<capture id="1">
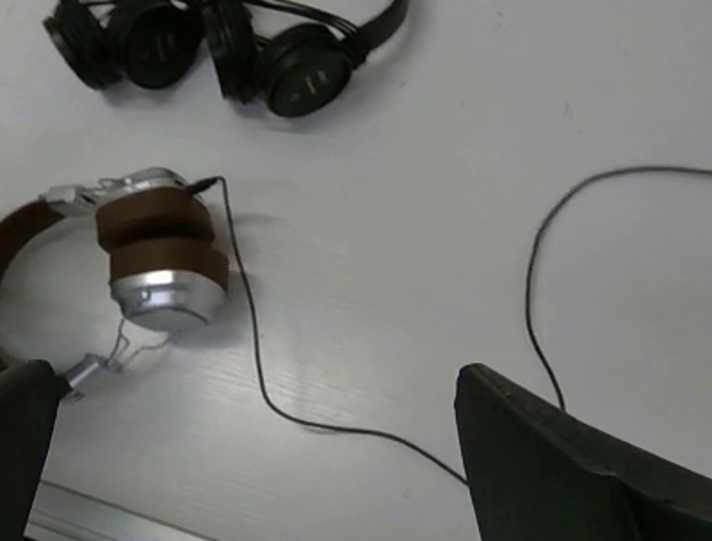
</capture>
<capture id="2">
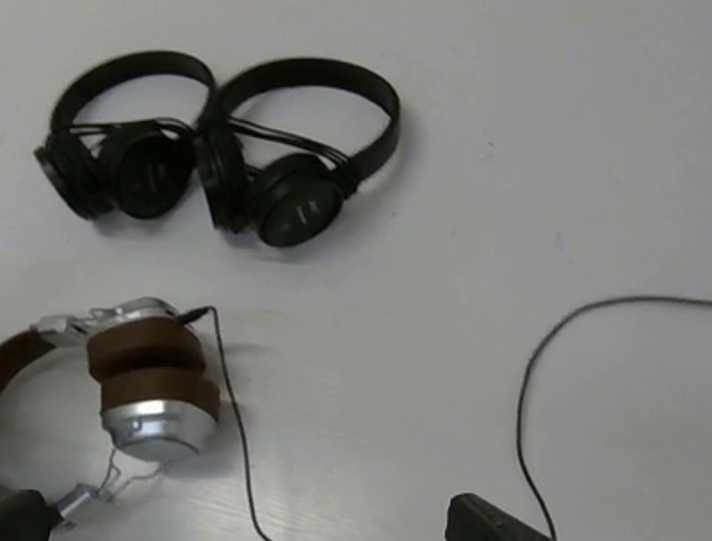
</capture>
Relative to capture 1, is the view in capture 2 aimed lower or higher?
higher
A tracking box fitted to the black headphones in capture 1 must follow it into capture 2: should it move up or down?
down
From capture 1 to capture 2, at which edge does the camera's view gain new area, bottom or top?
top
